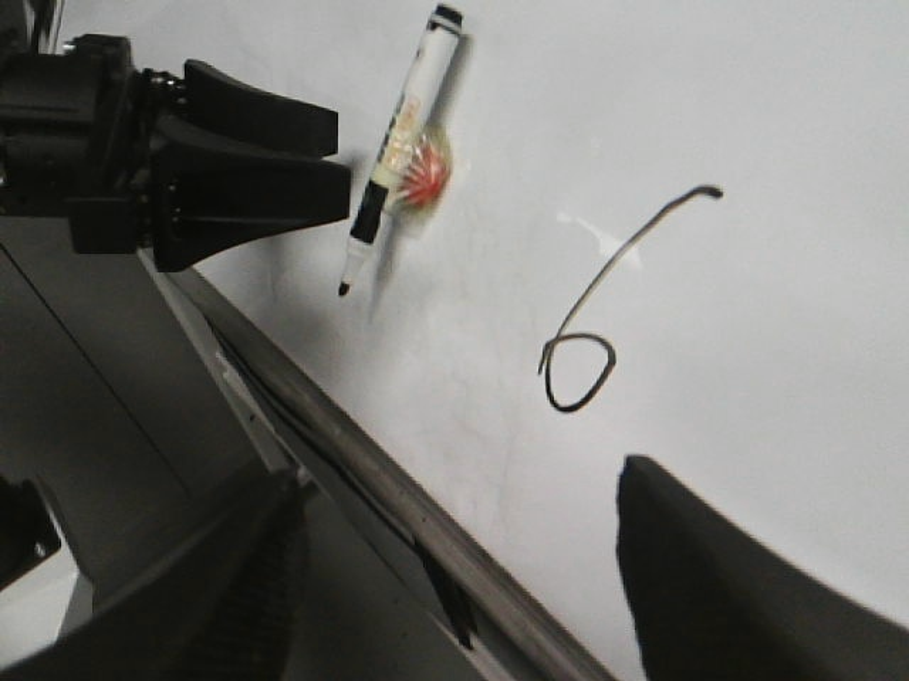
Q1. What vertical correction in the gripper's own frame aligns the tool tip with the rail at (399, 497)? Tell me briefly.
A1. You'd move 125mm down.

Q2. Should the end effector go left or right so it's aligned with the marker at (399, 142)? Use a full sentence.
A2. In this image, the marker at (399, 142) sits on the gripper's left.

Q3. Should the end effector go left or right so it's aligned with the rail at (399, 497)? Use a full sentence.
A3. In this image, the rail at (399, 497) sits on the gripper's left.

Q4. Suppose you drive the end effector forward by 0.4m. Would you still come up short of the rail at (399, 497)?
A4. No

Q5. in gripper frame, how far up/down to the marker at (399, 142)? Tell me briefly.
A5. Move the gripper 38mm up.

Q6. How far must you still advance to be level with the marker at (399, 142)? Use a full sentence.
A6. The remaining forward travel before the fingers are even with the marker at (399, 142) is 231mm.

